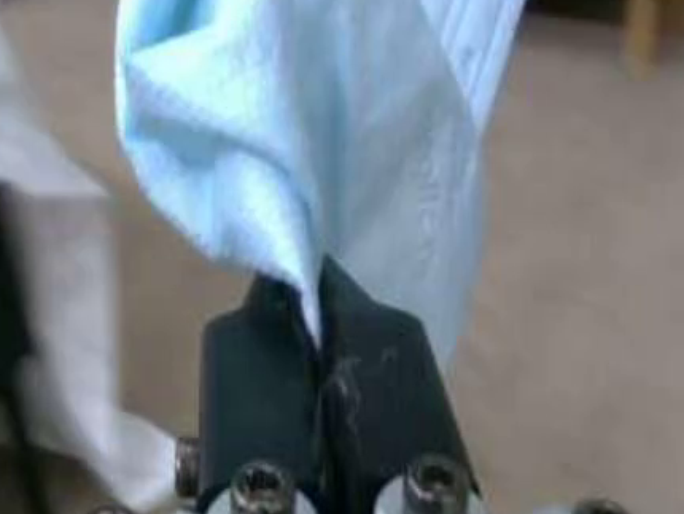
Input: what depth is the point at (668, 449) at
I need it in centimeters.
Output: 94.4 cm
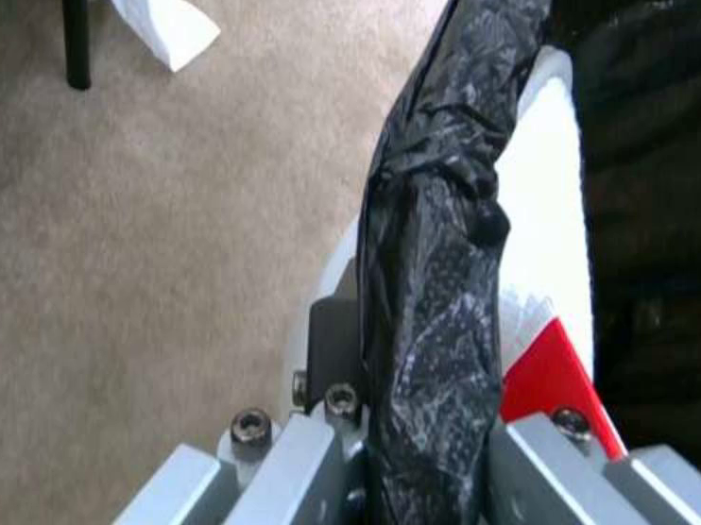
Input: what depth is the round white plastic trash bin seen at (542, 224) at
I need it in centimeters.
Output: 15.7 cm
